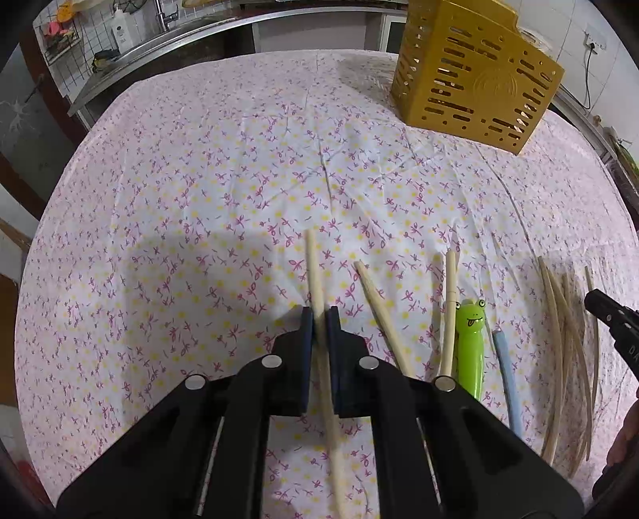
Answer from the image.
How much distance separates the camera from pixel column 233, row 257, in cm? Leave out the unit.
13.6
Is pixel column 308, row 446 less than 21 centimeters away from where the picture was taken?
yes
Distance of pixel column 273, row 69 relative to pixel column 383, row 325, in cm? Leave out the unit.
30.4
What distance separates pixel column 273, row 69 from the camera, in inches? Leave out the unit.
9.4
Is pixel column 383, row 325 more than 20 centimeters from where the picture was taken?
no
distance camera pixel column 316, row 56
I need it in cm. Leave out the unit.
25.7
